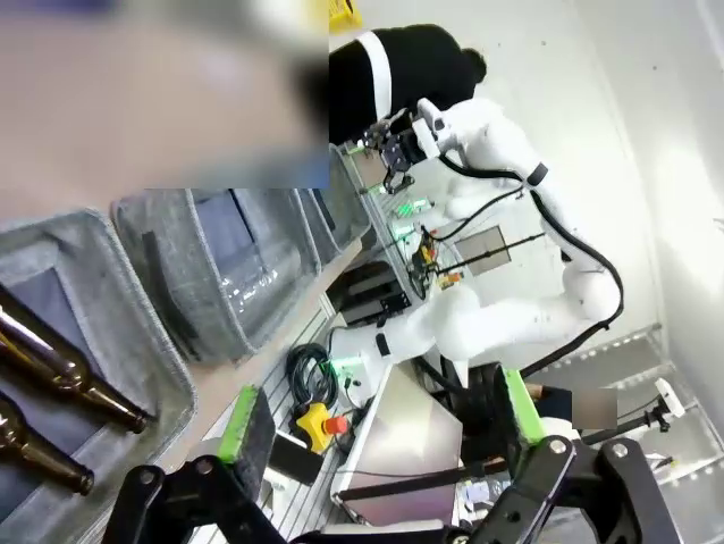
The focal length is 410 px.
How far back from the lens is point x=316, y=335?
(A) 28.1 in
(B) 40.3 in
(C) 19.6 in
(B) 40.3 in

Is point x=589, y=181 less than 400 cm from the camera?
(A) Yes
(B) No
(A) Yes

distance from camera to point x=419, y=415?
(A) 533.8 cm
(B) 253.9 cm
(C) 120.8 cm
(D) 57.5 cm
(C) 120.8 cm

